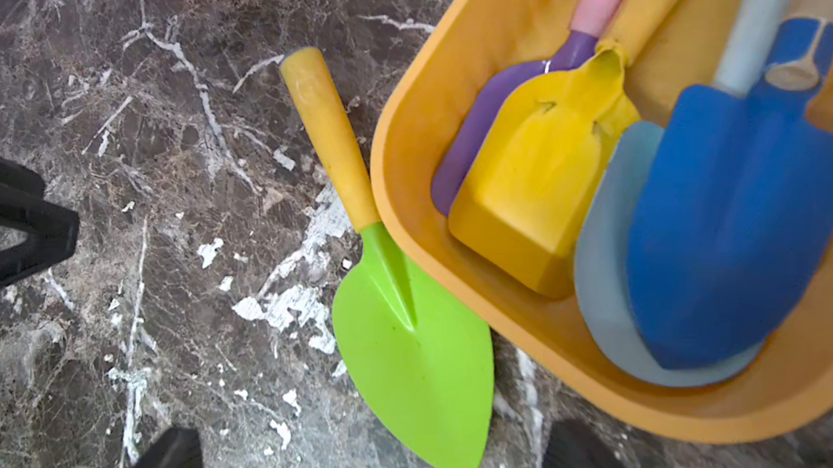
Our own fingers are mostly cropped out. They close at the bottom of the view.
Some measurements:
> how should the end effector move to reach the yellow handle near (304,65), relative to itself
left: 34mm, up: 20mm, forward: 201mm
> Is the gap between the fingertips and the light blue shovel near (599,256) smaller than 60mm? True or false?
false
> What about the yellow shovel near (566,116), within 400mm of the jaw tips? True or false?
true
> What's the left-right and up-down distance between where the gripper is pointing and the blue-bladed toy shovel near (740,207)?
right: 133mm, up: 2mm
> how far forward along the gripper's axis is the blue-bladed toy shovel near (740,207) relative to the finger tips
roughly 89mm
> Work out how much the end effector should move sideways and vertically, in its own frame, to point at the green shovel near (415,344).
right: 23mm, down: 83mm
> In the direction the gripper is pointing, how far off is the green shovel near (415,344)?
roughly 113mm
